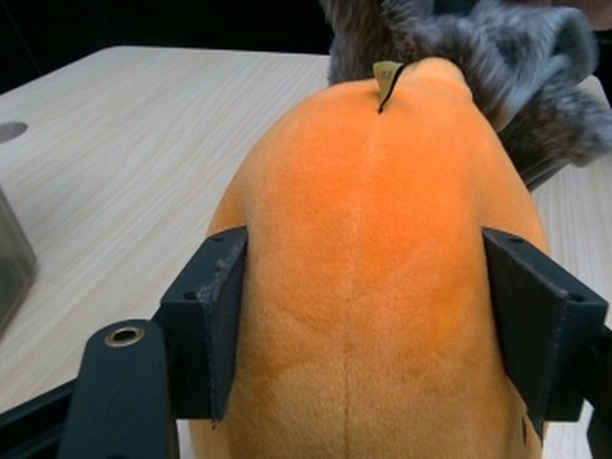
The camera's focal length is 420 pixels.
How far is the surface at (454,123) from where the picture was taken? (Unit: m) Digits only.
0.096
I'm wondering how far the surface at (329,305) is from the surface at (454,123). (Unit: m) Digits only.
0.053
Measure how far the surface at (406,85) and the surface at (173,65) are from each other. (Unit: m) Digits only.
0.464
Please report the distance between the lens and the surface at (329,305). (Unit: m) Digits only.
0.077
distance camera the surface at (511,75)
(Unit: m) Digits only.
0.143
Depth of the surface at (305,111) from the viewer? (Unit: m) Digits only.
0.101
